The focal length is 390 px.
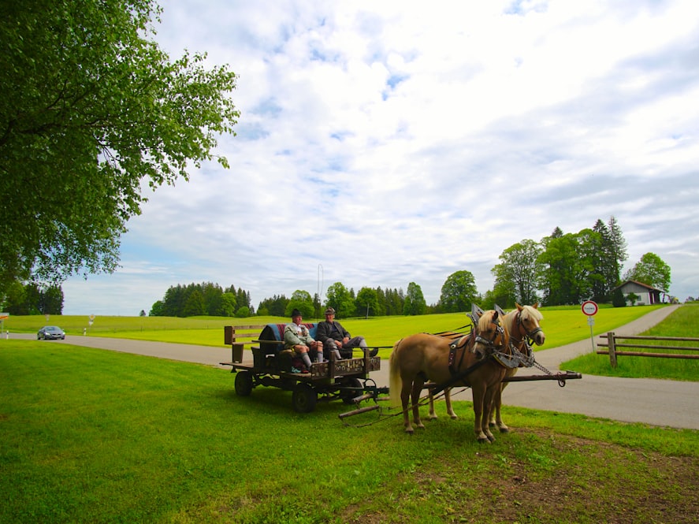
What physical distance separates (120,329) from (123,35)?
68950mm

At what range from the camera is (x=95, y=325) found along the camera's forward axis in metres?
79.1

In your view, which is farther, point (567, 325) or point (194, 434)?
point (567, 325)

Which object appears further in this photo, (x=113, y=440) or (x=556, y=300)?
(x=556, y=300)

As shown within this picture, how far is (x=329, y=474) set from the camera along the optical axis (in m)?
4.93

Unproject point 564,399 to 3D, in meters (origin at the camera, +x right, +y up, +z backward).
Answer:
(5.11, -3.27, -9.14)

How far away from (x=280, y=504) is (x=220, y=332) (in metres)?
46.7

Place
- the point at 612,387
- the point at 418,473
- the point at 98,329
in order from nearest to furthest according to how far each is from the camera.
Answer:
the point at 418,473 < the point at 612,387 < the point at 98,329

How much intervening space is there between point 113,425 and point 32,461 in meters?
1.79

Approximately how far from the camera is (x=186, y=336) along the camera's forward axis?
143 ft

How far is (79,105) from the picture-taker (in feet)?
19.9

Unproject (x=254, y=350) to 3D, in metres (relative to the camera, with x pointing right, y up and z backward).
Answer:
(-2.20, -2.06, -9.27)

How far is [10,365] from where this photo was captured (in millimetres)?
18336

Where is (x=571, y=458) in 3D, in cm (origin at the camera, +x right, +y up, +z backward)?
(297, -262, -514)

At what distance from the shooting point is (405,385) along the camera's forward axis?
698cm

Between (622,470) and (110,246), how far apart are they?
1685 centimetres

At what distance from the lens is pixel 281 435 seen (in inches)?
264

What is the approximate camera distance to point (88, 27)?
6300 mm

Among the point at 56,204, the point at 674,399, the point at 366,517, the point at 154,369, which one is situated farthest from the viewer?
the point at 154,369

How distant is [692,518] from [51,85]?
31.1 feet

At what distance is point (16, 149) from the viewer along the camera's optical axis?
5813 mm

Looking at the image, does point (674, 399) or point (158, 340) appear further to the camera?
point (158, 340)

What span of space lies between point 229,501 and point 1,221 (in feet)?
21.6
